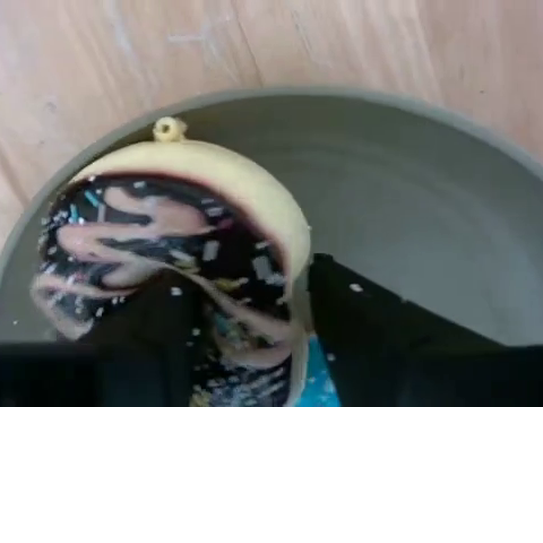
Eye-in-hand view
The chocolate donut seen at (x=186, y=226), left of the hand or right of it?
left
